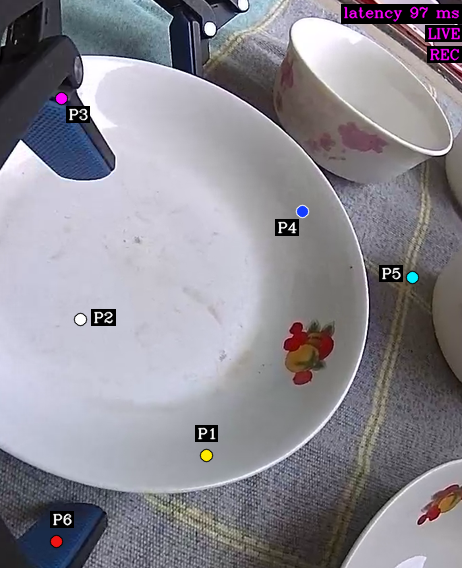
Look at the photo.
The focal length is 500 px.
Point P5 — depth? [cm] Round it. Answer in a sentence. I'd estimate 27 centimeters.
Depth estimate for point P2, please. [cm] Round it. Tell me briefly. 17 centimeters.
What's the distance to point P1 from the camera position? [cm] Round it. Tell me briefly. About 14 centimeters.
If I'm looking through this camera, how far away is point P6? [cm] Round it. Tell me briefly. Depth: 10 centimeters.
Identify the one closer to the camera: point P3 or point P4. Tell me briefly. Point P3, I think.
